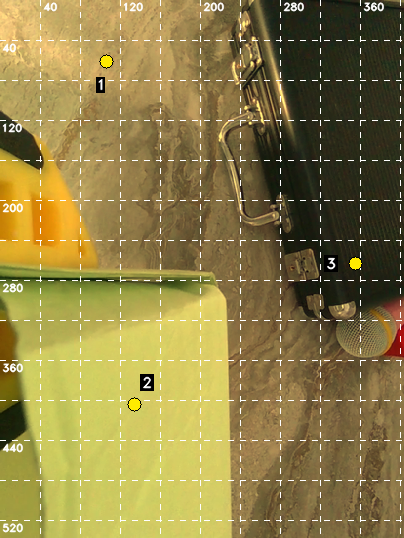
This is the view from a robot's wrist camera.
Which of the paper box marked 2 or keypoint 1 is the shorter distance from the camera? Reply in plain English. In the depth comparison of the paper box marked 2 and keypoint 1, the closer one is the paper box marked 2.
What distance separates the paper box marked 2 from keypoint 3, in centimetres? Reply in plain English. The distance separating the paper box marked 2 and keypoint 3 is roughly 27.2 centimetres.
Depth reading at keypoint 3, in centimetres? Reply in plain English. The z-distance from the camera to keypoint 3 is 28.0 centimetres.
